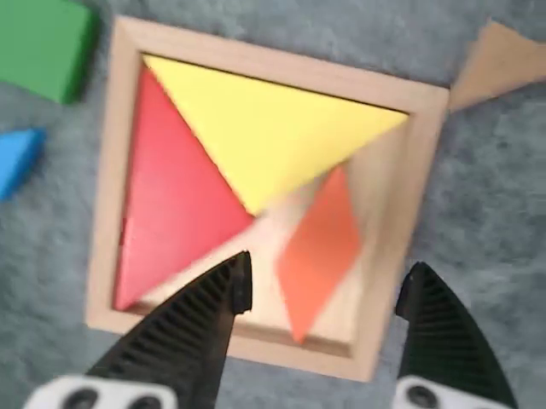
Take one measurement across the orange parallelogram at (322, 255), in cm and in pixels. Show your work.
Actual size ≈ 2.6 cm
Edge pixels: (292, 238), (348, 270)
Size in the image = √((348 - 292)² + (270 - 238)²) = 64 px
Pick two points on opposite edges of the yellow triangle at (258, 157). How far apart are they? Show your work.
Actual size ≈ 4.9 cm
Edge pixels: (246, 210), (275, 84)
Size in the image = √((275 - 246)² + (210 - 84)²) = 129 px
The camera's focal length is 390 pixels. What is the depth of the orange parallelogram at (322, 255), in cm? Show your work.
Distance = focal length × actual size / size in the image = 390 × 2.6 / 64 = 15.8 cm
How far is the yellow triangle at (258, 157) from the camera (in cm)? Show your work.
Distance = focal length × actual size / size in the image = 390 × 4.9 / 129 = 14.8 cm
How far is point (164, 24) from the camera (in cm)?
14.8
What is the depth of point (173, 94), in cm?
14.5
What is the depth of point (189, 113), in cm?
14.6
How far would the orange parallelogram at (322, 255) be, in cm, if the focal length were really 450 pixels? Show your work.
Distance = focal length × actual size / size in the image = 450 × 2.6 / 64 = 18.3 cm
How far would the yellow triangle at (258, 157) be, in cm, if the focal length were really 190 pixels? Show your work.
Distance = focal length × actual size / size in the image = 190 × 4.9 / 129 = 7.2 cm
